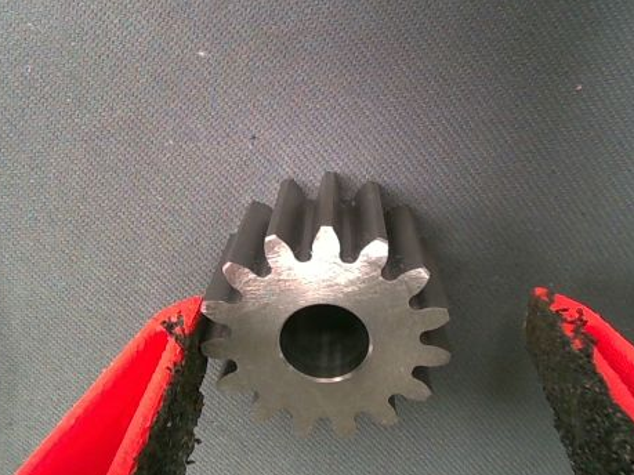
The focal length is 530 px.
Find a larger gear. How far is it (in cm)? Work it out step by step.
Location: (311, 260)
Endpoints: (208, 354), (426, 267)
Apparent size = sqrt((426 - 208)**2 + (354 - 267)**2) = 235 px
Actual size ~ 3.8 cm
Depth = focal length * actual size / apparent size = 530 * 3.8 / 235 = 8.6 cm
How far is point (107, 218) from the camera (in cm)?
10.5
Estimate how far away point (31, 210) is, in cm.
10.4
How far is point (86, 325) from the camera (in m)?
0.112
